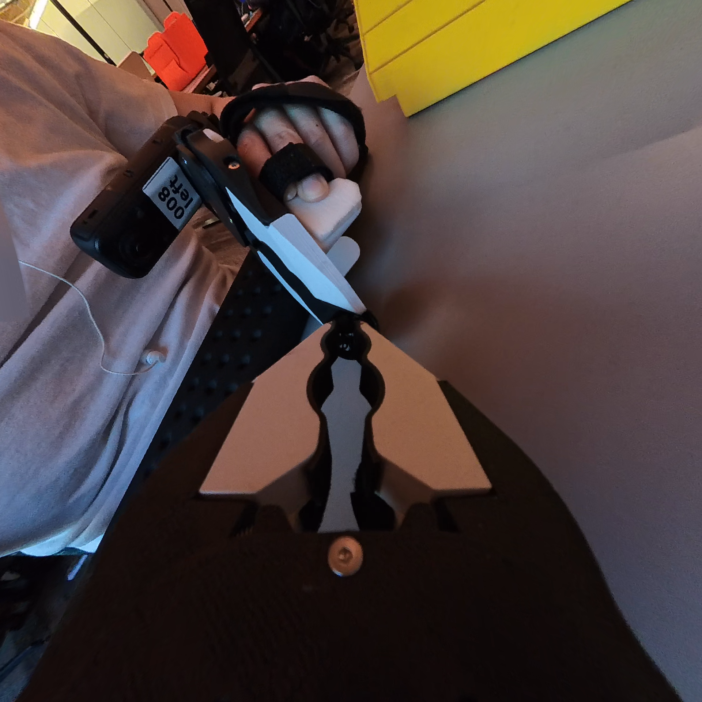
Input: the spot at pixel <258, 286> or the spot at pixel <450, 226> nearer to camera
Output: the spot at pixel <450, 226>
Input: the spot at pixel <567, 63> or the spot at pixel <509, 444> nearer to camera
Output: the spot at pixel <509, 444>
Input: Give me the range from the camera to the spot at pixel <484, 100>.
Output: 25.1 centimetres
